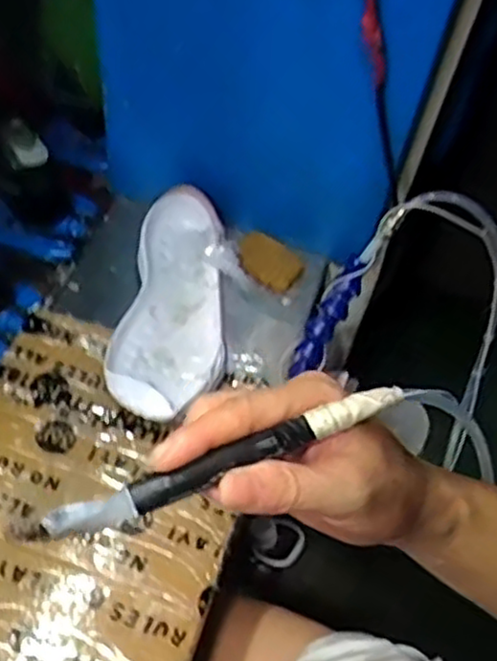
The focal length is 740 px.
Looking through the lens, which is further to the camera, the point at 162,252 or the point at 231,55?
the point at 162,252

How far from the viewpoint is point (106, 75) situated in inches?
27.14

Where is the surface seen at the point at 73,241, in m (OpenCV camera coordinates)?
(-0.190, -0.096, 0.800)

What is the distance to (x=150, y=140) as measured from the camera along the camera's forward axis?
0.733 metres

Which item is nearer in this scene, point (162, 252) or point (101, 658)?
point (101, 658)

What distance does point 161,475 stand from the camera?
0.996ft

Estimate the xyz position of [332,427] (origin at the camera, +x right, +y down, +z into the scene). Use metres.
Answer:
(0.037, 0.043, 0.324)

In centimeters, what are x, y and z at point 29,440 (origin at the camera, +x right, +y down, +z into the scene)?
(-18.2, 9.2, 59.9)

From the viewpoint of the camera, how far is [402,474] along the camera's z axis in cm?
34.2

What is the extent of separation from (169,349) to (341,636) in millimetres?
288

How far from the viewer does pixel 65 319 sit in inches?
26.60

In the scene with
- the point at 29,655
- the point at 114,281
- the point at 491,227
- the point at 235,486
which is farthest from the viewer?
the point at 114,281

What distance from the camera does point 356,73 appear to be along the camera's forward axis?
23.53 inches

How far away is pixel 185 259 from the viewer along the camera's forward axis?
712 mm

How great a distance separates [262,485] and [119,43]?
48.9 cm

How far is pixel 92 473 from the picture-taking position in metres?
0.589

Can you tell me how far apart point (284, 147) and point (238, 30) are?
0.375 ft

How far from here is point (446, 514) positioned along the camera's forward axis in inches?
14.17

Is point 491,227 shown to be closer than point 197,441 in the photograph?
No

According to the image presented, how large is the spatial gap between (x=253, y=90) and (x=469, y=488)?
0.424 m

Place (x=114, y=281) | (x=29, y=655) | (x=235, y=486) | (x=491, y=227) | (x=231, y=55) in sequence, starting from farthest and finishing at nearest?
1. (x=114, y=281)
2. (x=231, y=55)
3. (x=491, y=227)
4. (x=29, y=655)
5. (x=235, y=486)

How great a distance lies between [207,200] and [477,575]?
45.3 cm

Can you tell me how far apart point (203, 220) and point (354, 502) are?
442 mm
